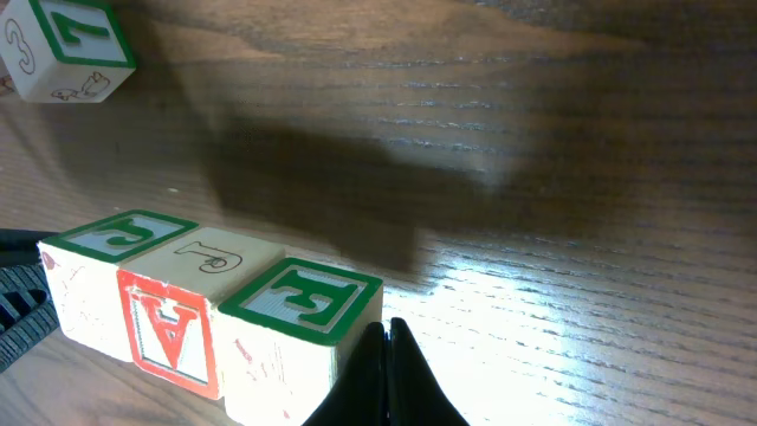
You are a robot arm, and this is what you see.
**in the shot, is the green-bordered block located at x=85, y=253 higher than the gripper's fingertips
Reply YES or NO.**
YES

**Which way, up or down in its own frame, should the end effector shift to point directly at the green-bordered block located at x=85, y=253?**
up

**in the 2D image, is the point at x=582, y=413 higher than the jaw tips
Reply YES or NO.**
NO

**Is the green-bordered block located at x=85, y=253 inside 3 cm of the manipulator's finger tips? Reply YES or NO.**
NO

